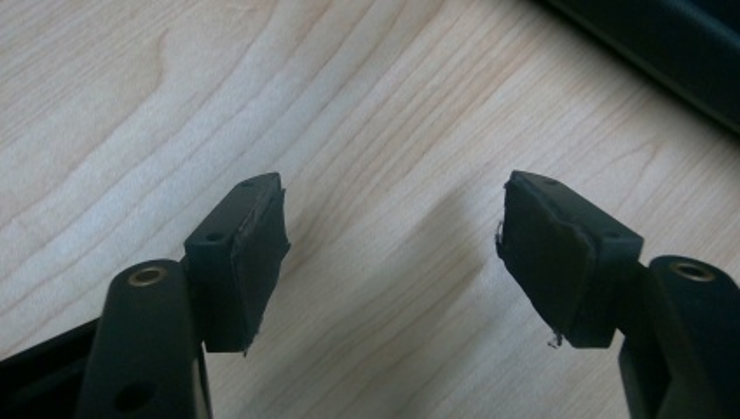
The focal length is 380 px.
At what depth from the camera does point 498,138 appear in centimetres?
12.2

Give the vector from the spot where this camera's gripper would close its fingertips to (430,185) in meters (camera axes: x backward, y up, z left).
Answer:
(-0.010, 0.003, -0.014)

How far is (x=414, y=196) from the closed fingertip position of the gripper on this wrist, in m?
0.013

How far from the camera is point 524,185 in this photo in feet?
0.296

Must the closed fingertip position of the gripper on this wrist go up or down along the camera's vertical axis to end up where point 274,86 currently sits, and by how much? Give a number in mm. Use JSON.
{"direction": "up", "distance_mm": 34}

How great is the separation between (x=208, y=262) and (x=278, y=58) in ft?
0.256

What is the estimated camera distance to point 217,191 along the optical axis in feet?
0.374

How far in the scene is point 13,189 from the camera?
11.0 cm

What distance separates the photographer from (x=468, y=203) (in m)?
0.118

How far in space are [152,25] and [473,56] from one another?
104 millimetres

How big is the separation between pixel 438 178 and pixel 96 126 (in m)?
0.106

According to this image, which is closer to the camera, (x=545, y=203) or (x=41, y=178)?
(x=545, y=203)

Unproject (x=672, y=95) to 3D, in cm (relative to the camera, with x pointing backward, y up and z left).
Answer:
(-12.8, 3.9, -10.3)

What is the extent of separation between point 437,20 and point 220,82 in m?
0.074

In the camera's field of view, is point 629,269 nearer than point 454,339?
Yes

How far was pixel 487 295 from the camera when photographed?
0.114m

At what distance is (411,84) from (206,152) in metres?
0.068

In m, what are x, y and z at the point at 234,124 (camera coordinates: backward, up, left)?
(-0.117, 0.026, 0.042)

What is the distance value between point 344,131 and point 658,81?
0.108 meters

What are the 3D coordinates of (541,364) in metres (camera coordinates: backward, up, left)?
(-0.113, -0.046, -0.051)

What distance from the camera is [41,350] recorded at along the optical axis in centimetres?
6.1

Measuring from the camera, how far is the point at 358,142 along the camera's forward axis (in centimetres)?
11.9

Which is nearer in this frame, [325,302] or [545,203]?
[545,203]

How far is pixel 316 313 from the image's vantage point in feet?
0.363

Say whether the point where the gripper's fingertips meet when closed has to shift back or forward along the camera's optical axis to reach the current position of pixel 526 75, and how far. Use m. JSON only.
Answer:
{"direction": "forward", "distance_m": 0.018}
